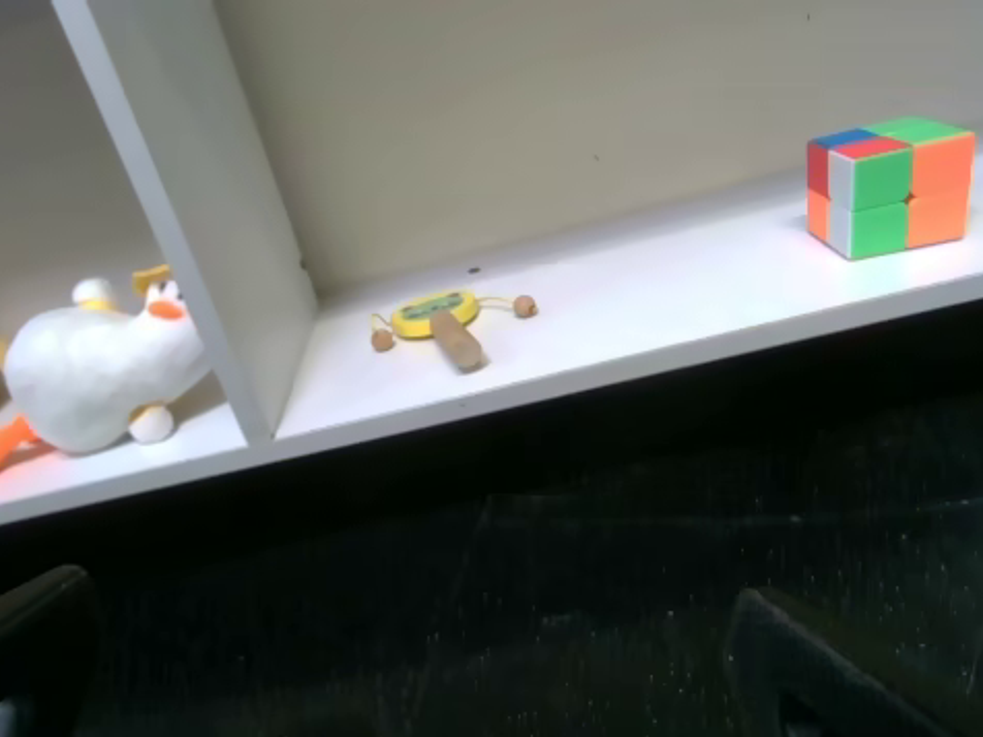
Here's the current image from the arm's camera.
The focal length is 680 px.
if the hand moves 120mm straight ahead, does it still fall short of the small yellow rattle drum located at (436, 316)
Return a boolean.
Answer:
True
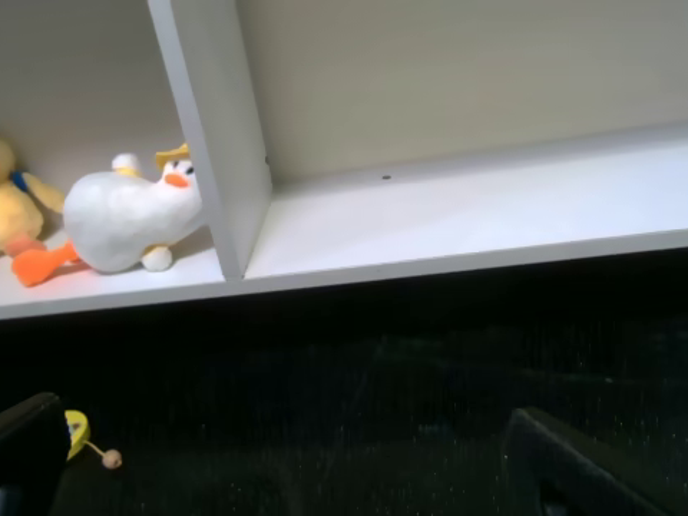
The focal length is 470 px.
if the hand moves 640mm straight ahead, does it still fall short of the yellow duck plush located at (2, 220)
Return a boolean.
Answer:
False
